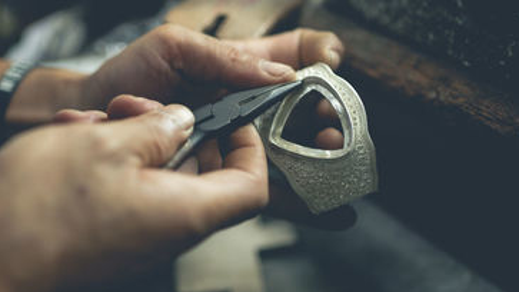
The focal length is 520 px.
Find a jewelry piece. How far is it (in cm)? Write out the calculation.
Pixel: (320, 163)
Edge pixels: (303, 69), (339, 205)
Size in pixels = √((339 − 303)² + (205 − 69)²) = 141 px
Physical size ≈ 6.2 cm
Depth = focal length × physical size ÷ size in pixels = 520 × 6.2 ÷ 141 = 22.9 cm
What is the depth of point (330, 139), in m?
0.261
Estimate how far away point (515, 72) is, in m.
0.222
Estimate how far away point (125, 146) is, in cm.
18.8
